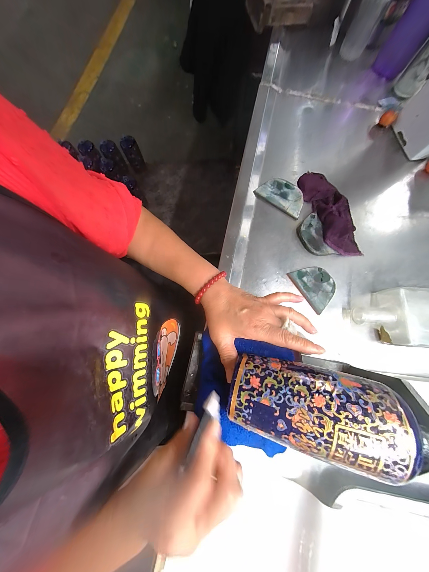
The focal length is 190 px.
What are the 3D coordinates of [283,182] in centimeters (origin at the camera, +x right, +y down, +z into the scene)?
(13.5, -20.2, 36.3)

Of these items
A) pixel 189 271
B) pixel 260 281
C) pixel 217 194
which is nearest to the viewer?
pixel 189 271

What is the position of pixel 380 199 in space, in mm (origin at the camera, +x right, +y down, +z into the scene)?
(346, -181, 388)

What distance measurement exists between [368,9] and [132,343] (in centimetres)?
80.8

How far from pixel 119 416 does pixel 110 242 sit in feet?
0.630

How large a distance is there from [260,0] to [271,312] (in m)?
0.793

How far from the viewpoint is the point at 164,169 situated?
1.068m

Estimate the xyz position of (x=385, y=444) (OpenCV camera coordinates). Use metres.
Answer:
(0.140, 0.130, 0.153)

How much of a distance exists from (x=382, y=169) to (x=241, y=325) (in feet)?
1.600

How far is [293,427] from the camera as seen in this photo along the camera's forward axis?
0.563ft

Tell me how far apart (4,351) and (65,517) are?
0.155m

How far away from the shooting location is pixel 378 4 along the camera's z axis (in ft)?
1.282

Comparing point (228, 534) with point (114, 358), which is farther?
point (228, 534)

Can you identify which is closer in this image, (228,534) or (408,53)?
(228,534)

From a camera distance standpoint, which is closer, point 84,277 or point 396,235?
point 84,277

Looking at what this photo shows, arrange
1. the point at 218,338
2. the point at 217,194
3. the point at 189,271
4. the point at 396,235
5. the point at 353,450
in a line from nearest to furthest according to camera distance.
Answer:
the point at 353,450 < the point at 218,338 < the point at 189,271 < the point at 396,235 < the point at 217,194

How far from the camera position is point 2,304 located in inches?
4.56

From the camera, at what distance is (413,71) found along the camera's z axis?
1.428 ft

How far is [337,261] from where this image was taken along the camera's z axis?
0.343 meters

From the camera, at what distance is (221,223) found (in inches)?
40.98

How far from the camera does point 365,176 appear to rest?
0.401m

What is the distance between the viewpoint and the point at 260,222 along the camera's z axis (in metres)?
0.358

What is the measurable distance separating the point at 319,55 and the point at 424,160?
37.8 centimetres
